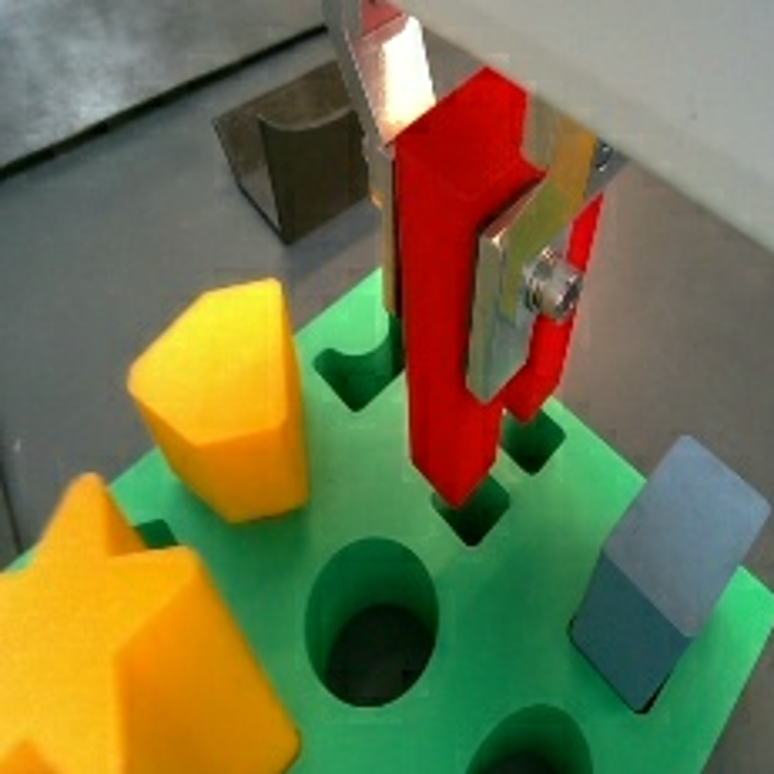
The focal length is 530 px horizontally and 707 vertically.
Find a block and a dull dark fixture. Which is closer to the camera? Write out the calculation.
Block: pixel (675, 551), depth ≈ 16.0 cm
Dull dark fixture: pixel (296, 149), depth ≈ 36.6 cm
Comparison: 16.0 < 36.6
Closer to the camera: block
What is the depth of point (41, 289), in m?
0.382
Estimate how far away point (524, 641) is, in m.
0.199
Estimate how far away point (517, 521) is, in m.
0.223
